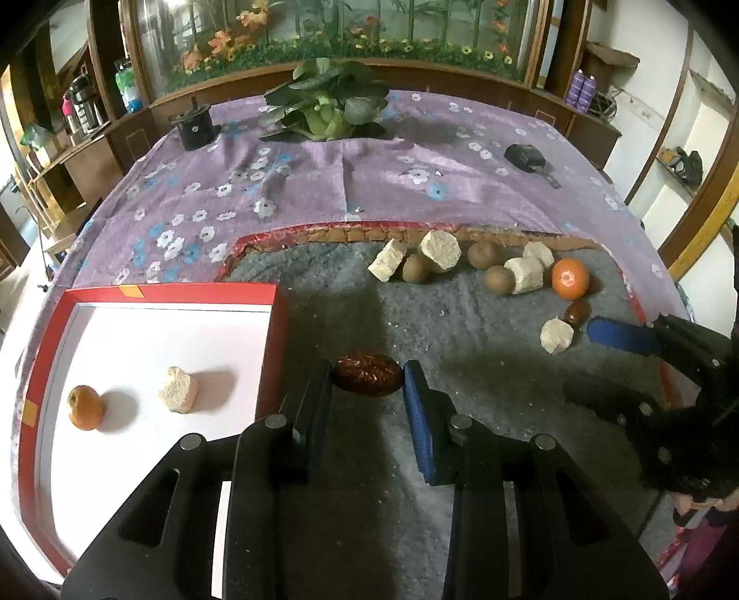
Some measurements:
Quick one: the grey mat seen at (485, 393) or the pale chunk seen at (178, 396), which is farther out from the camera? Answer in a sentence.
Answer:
The grey mat is the farther one.
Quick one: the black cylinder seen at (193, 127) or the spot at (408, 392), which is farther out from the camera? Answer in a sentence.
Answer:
The black cylinder seen at (193, 127) is the farther one.
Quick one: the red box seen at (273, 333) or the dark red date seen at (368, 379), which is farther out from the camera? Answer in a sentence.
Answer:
The red box is the farther one.
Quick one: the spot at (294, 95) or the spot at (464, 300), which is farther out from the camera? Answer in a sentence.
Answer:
The spot at (294, 95) is the farther one.
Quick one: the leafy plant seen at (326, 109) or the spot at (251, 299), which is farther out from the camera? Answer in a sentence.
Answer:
The leafy plant seen at (326, 109) is the farther one.
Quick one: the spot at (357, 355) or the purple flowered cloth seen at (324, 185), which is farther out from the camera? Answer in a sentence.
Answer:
The purple flowered cloth seen at (324, 185) is the farther one.
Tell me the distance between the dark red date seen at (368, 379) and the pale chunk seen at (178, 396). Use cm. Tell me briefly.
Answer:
Around 11.2 cm.
